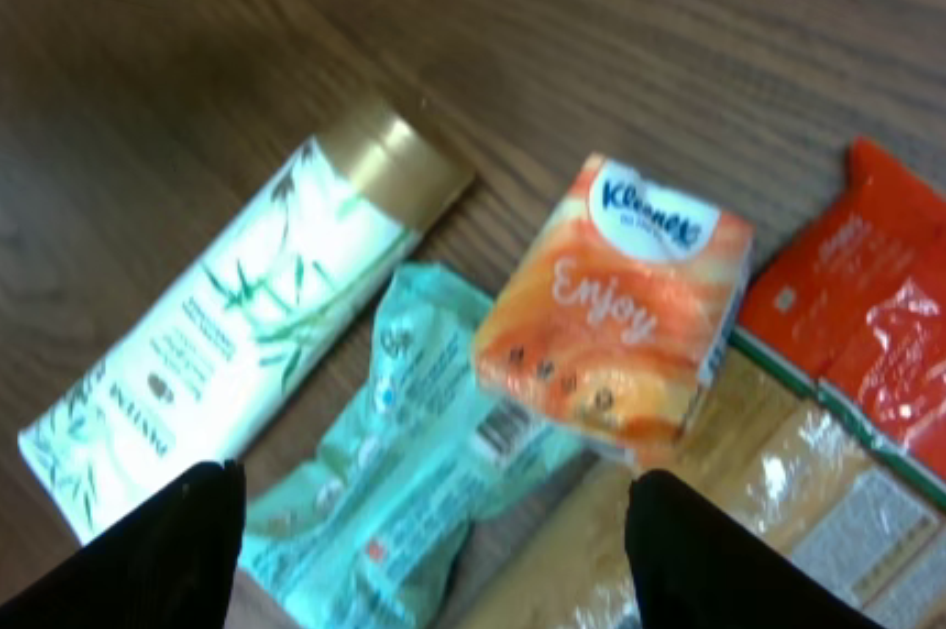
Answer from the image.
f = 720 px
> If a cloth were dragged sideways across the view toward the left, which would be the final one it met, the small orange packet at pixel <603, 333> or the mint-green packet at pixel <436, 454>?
the mint-green packet
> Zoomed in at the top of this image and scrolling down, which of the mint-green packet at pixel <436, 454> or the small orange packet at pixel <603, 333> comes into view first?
the small orange packet
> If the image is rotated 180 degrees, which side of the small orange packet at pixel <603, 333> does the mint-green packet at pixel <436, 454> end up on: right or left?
right
